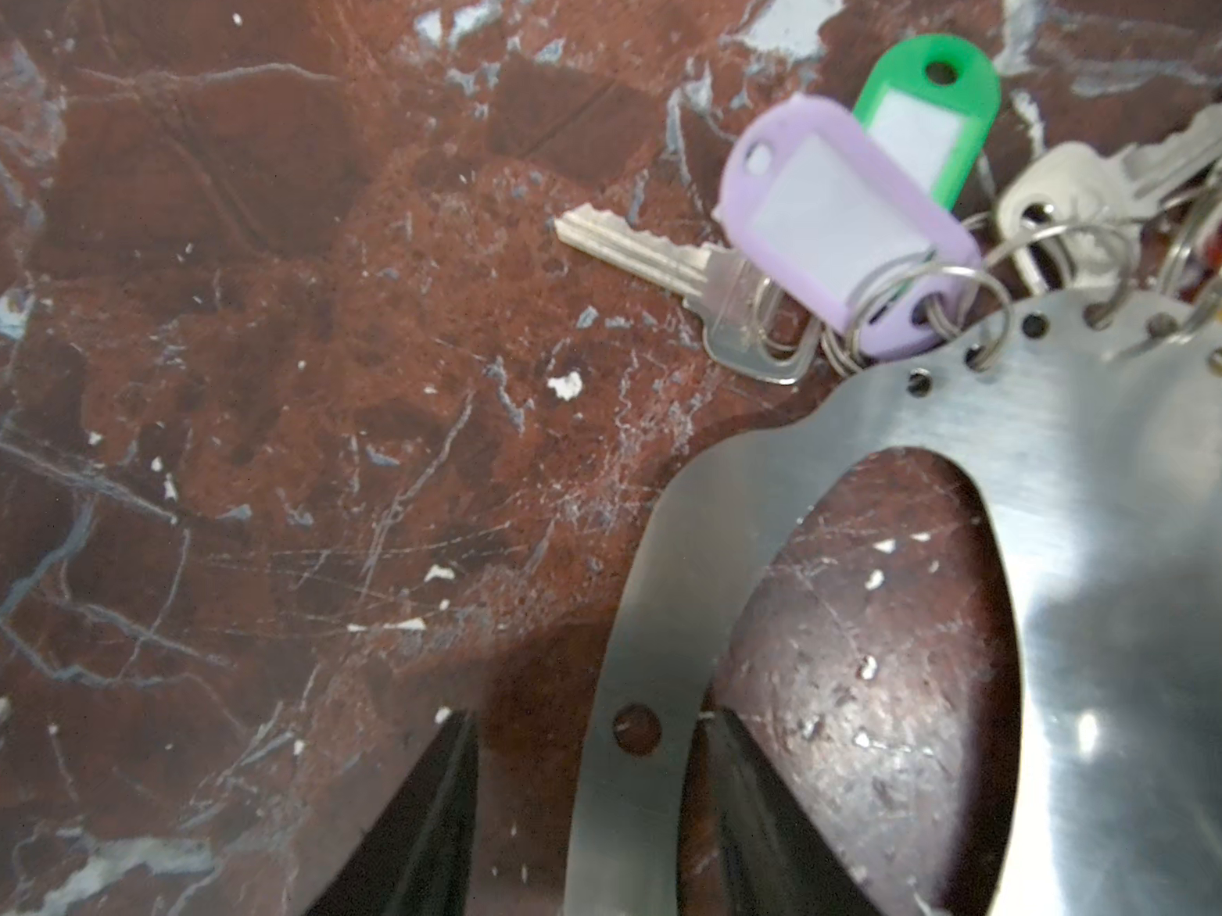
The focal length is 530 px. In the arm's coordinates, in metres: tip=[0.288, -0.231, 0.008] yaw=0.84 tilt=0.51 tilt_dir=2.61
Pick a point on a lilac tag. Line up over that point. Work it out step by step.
Lilac tag: pixel (843, 221)
Where the gripper would land: (589, 733)
Error right in the image ≈ 0.041 m
Error up in the image ≈ 0.083 m
Image right, in the arm's axes = (cos(yaw), sin(yaw)) = (cos(0.84), sin(0.84)) = (0.667, 0.745)
Image up, in the arm's axes = (-sin(yaw), cos(yaw)) = (-0.745, 0.667)
Move = error right × image right + error up × image up = 0.041 × (0.667, 0.745) + 0.083 × (-0.745, 0.667) = (-0.034, 0.086) m
Target = tip + move = (0.288, -0.231) + (-0.034, 0.086) = (0.254, -0.145) m
Distance to move = √((-0.034)² + 0.086²) = 0.092 m
Lined up before the move (within 0.02 m)? 0.092 ≥ 0.02, so no
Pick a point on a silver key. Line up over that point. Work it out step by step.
Silver key: pixel (639, 246)
Where the gripper would land: (589, 733)
Error right in the image ≈ 0.010 m
Error up in the image ≈ 0.086 m
Image right, in the arm's axes = (cos(yaw), sin(yaw)) = (cos(0.84), sin(0.84)) = (0.667, 0.745)
Image up, in the arm's axes = (-sin(yaw), cos(yaw)) = (-0.745, 0.667)
Move = error right × image right + error up × image up = 0.010 × (0.667, 0.745) + 0.086 × (-0.745, 0.667) = (-0.057, 0.065) m
Target = tip + move = (0.288, -0.231) + (-0.057, 0.065) = (0.231, -0.166) m
Distance to move = √((-0.057)² + 0.065²) = 0.086 m
Lined up before the move (within 0.02 m)? 0.086 ≥ 0.02, so no
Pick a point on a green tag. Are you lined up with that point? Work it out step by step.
Green tag: pixel (922, 116)
Where the gripper would land: (589, 733)
Error right in the image ≈ 0.057 m
Error up in the image ≈ 0.102 m
Image right, in the arm's axes = (cos(yaw), sin(yaw)) = (cos(0.84), sin(0.84)) = (0.667, 0.745)
Image up, in the arm's axes = (-sin(yaw), cos(yaw)) = (-0.745, 0.667)
Move = error right × image right + error up × image up = 0.057 × (0.667, 0.745) + 0.102 × (-0.745, 0.667) = (-0.038, 0.110) m
Target = tip + move = (0.288, -0.231) + (-0.038, 0.110) = (0.250, -0.121) m
Distance to move = √((-0.038)² + 0.110²) = 0.116 m
Lined up (within 0.02 m)? 0.116 ≥ 0.02, so no
